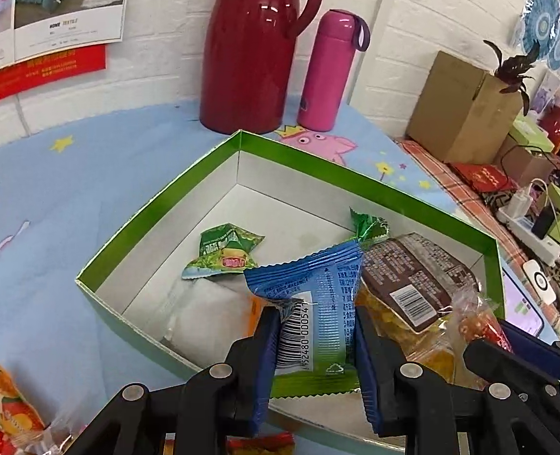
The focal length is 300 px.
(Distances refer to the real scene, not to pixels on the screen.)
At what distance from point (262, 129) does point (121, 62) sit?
0.884ft

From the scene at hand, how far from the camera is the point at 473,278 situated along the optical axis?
18.9 cm

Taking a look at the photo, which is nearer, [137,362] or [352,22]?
[137,362]

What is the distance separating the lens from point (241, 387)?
74 millimetres

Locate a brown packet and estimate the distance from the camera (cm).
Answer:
(416, 271), 19.4 cm

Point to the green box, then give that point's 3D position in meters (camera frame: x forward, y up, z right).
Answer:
(161, 209), at (0.215, 0.014, -0.092)

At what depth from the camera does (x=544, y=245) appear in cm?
44.3

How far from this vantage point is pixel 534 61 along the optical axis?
0.411 metres

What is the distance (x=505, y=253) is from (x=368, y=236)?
0.384 metres

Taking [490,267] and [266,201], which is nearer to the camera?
[490,267]

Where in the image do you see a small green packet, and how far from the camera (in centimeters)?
[223, 254], 21.3 centimeters

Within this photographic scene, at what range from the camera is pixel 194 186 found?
24.8cm

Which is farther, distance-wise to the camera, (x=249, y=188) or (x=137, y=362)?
(x=249, y=188)

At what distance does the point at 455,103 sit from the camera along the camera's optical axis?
544 mm

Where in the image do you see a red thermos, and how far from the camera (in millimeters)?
(252,35), 327 millimeters

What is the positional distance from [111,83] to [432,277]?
1.711 ft

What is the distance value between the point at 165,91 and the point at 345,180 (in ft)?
1.219

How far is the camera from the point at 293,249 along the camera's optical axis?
0.907ft

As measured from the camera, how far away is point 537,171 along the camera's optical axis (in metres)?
0.612

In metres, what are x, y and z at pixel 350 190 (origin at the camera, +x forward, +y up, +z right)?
(0.274, 0.035, 0.066)

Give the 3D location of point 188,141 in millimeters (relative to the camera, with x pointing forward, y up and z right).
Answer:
(391, 120, -129)
